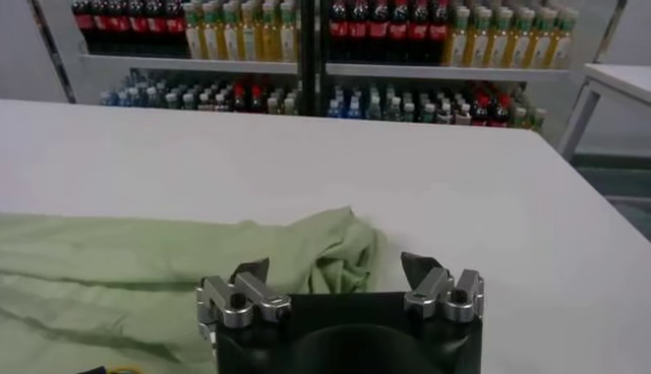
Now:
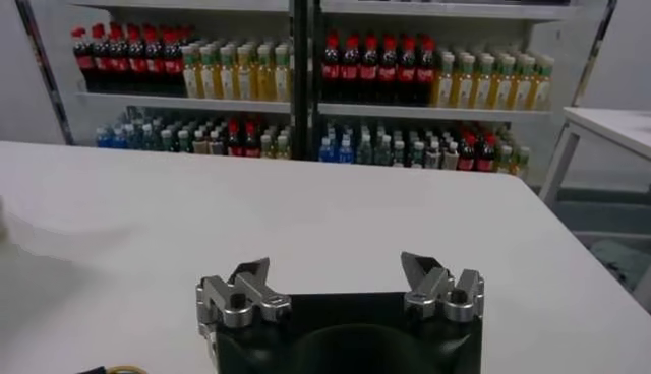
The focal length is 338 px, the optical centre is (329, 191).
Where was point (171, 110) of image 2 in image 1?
[175, 72]
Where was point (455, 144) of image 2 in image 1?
[467, 106]
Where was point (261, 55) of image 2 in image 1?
[266, 12]
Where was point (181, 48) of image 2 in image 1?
[183, 5]
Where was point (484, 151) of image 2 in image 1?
[498, 113]
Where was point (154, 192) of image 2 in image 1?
[161, 148]
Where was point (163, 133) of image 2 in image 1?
[167, 97]
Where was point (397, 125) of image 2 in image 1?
[407, 86]
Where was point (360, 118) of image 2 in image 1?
[369, 80]
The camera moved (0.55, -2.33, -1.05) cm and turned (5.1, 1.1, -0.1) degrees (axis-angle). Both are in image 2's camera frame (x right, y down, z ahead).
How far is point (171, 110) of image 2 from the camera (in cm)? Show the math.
In image 1: (175, 72)
Lens distortion: small
Without the rotation = (175, 72) rotated by (-5.1, -1.1, 0.1) degrees = (172, 104)
Shift in y = 104 − 110 = -6 px, too small to triangulate
Estimated depth ≈ 159.8 cm
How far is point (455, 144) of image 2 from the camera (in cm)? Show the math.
In image 1: (467, 106)
Lens distortion: small
Without the rotation = (467, 106) rotated by (-5.1, -1.1, 0.1) degrees = (457, 138)
Shift in y = 138 − 144 = -6 px, too small to triangulate
Estimated depth ≈ 134.6 cm
